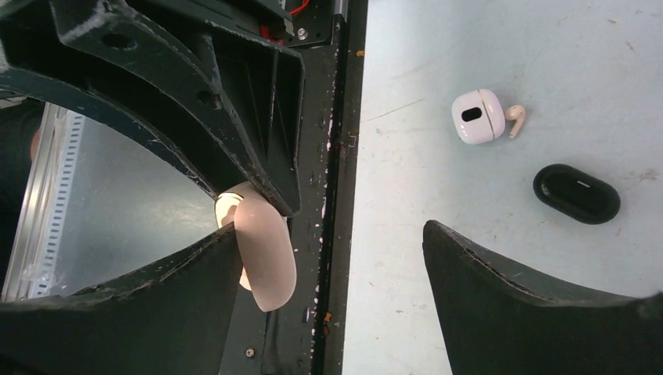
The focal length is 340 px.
Question: Which direction and how far sideways to align the fingertips with the earbud at column 514, row 113?
Answer: 177 mm right

Question: how far from the charging case at column 477, row 112 are the gripper tips right now
Answer: 242 mm

Question: Along the gripper's axis, how far is the earbud at column 514, row 113 ahead of the jaws?
Answer: 182 mm

